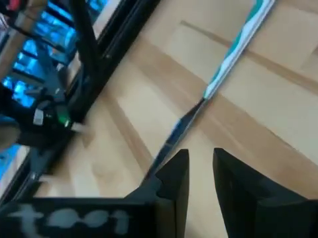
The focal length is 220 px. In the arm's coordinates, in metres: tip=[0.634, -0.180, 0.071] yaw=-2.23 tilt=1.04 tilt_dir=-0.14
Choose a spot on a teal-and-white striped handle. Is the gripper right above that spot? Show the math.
Teal-and-white striped handle: at (238, 43)
Where the gripper would land: (254, 179)
Gap right in the image ≈ 0.011 m, after correcting for the viewing angle (in raw pixels, the point is left of the landing spot)
Gap up in the image ≈ 0.116 m
Image right, in the arm's axes = (cos(yaw), sin(yaw)) = (cos(-2.23), sin(-2.23)) = (-0.612, -0.790)
Image up, in the arm's axes = (-sin(yaw), cos(yaw)) = (0.790, -0.612)
Move = gap right × image right + gap up × image up = 0.011 × (-0.612, -0.790) + 0.116 × (0.790, -0.612) = (0.085, -0.080) m
Goal = tip + move = (0.634, -0.180) + (0.085, -0.080) = (0.719, -0.260) m
Distance to move = √(0.085² + (-0.080)²) = 0.117 m
Lined up (within 0.02 m)? 0.117 ≥ 0.02, so no
